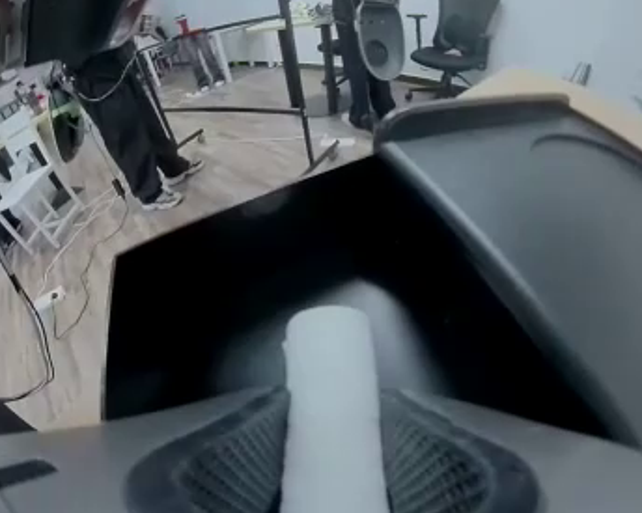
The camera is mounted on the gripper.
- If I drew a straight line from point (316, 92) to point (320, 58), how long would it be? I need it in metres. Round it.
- 0.9 m
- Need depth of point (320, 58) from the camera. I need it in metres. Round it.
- 3.2 m
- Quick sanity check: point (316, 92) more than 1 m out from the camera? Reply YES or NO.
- YES
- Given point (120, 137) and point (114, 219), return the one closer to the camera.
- Point (120, 137)
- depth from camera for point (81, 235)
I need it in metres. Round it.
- 1.6 m
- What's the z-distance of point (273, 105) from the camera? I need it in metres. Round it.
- 2.5 m
